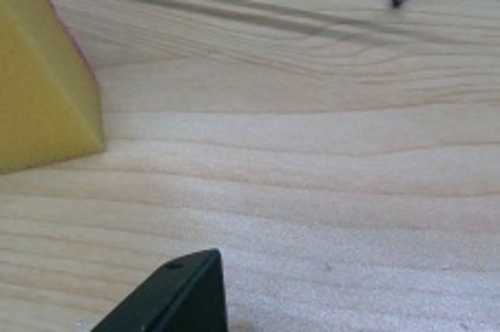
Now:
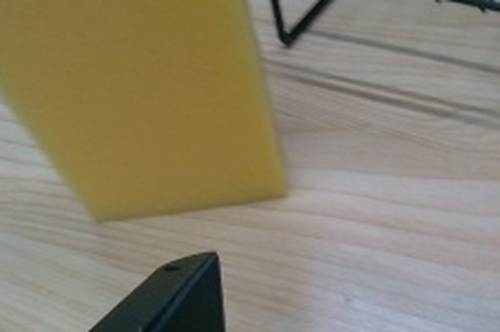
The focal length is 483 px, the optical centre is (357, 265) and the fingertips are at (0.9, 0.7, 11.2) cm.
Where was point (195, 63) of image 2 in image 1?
out of view
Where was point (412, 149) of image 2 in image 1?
[271, 77]
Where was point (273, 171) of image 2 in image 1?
[81, 130]
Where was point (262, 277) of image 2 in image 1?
[67, 264]
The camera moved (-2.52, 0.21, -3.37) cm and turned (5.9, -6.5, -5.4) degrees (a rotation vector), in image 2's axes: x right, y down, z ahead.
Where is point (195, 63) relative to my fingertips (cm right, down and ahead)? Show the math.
Same point in image 1: out of view, so can't triangulate
Estimated depth ≈ 12.5 cm
Right of the camera = (x − centre x) × depth ÷ focal length = (195 − 357) × 12.5 ÷ 483 = -4.2 cm
Down from the camera = (y − centre y) × depth ÷ focal length = (63 − 265) × 12.5 ÷ 483 = -5.2 cm
From the fingertips = (right, down, depth) − fingertips = (-4.2, -5.2, 12.5) − (0.9, 0.7, 11.2) = (-5.1, -5.9, 1.3) cm
If I closed now, would that point be between the fingertips? no
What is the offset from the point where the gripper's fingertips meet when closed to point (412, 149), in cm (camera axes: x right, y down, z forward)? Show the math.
Same point in image 1: (271, 77)
Lens distortion: small
Without the rotation = (271, 77) rotated by (-5.9, 6.5, 5.4) degrees = (343, 130)
Parallax in x = 343 − 412 = -69 px
Pixels from centre = 343 − 357 = -14 px
Depth = (focal length × move right − pixels from centre × move ahead) ÷ parallax = (483 × (-2.52) − (-14) × (-3.37)) ÷ (-69) = (-1217.16 − 47.18) ÷ (-69) = -1264.34 ÷ (-69) = 18.3 cm
Right of the camera = (x − centre x) × depth ÷ focal length = (412 − 357) × 18.3 ÷ 483 = 2.1 cm
Down from the camera = (y − centre y) × depth ÷ focal length = (149 − 265) × 18.3 ÷ 483 = -4.4 cm
From the fingertips = (right, down, depth) − fingertips = (2.1, -4.4, 18.3) − (0.9, 0.7, 11.2) = (1.2, -5.1, 7.1) cm
If I closed now, would that point be between the fingertips? no
